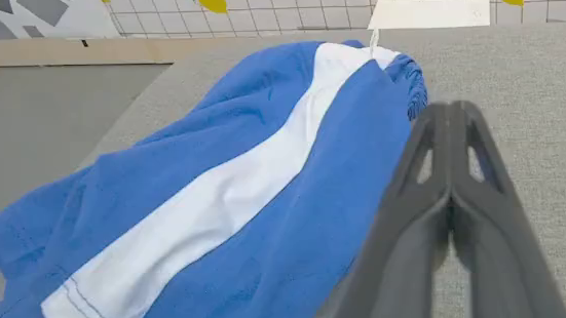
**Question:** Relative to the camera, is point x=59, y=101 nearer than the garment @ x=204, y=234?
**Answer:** Nope

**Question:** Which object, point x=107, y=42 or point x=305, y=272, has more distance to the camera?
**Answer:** Point x=107, y=42

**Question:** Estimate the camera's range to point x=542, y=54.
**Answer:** About 35.9 cm

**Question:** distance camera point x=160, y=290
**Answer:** About 26.1 cm

